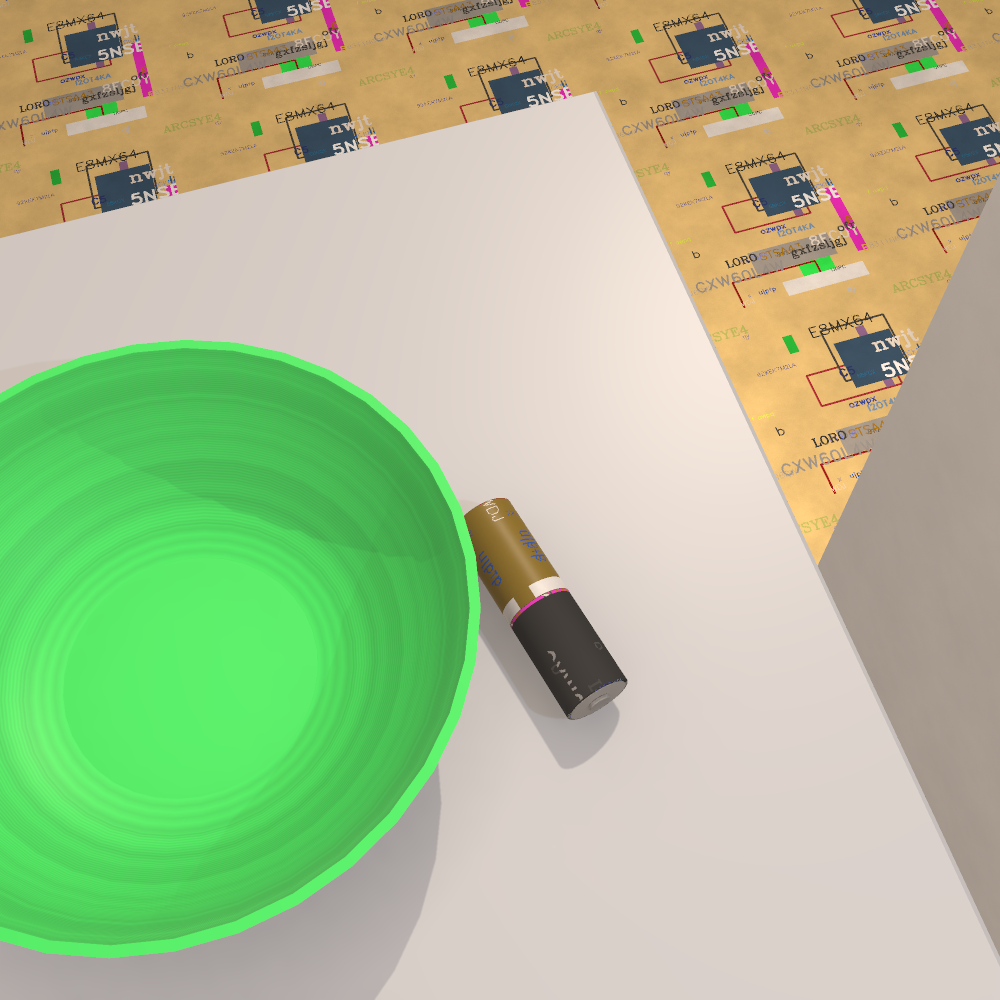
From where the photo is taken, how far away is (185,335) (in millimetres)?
465

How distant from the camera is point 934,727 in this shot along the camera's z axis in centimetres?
95.2

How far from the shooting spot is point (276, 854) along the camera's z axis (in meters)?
0.359

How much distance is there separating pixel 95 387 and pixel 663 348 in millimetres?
190

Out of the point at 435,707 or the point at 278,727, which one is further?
the point at 278,727

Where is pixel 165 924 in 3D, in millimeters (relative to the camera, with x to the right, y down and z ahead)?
(-85, 108, 334)

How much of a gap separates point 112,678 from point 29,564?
45 mm

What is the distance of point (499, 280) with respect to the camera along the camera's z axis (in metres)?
0.473

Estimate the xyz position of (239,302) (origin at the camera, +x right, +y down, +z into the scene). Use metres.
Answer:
(-0.093, -0.071, 0.471)

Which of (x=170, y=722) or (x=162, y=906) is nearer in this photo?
(x=162, y=906)

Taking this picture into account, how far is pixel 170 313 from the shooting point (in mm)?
470

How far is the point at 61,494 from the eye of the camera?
412mm

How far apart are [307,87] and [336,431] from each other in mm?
1469

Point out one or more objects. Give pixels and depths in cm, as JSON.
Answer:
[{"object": "bowl", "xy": [213, 640], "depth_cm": 40.7}]

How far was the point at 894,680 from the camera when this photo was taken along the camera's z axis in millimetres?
1002

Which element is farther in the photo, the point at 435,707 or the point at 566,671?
the point at 566,671

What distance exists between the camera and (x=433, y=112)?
1.732 meters

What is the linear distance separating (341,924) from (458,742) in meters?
0.062
